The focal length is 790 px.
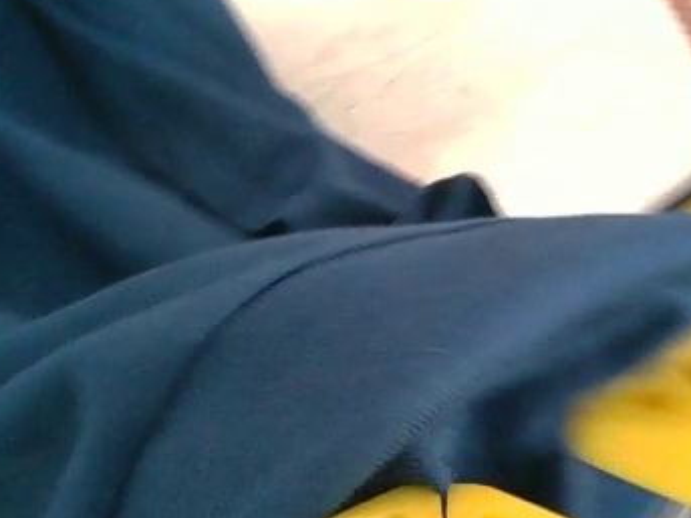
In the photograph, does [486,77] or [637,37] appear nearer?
[486,77]

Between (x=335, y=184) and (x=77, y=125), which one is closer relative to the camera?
(x=77, y=125)

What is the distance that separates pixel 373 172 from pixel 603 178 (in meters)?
0.18

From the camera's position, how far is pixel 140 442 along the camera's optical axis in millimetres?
119

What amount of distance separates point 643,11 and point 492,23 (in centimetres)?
16.9

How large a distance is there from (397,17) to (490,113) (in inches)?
2.79

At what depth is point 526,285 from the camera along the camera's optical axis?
104mm

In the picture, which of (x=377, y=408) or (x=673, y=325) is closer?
(x=377, y=408)

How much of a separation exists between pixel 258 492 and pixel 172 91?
0.22m

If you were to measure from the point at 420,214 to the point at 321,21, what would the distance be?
0.11 metres

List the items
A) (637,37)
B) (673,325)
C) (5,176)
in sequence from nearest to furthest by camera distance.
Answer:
(673,325) < (5,176) < (637,37)

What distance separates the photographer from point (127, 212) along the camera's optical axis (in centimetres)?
26.7

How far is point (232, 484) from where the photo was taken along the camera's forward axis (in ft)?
0.35

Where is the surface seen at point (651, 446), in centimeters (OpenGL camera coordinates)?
(5.6, -3.4, -14.1)

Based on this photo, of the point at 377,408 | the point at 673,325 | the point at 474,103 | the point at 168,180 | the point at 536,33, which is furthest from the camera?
the point at 536,33

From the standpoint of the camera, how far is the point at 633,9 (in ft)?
1.76

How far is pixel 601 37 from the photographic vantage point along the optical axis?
502 millimetres

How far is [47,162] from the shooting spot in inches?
10.27

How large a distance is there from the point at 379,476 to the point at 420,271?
0.102ft

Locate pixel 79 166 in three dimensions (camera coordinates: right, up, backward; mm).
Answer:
(-86, 30, -268)

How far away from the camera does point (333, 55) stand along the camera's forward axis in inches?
14.68

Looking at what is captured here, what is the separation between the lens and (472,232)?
11.8cm

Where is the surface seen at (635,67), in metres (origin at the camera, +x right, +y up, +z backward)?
(0.196, 0.130, -0.513)
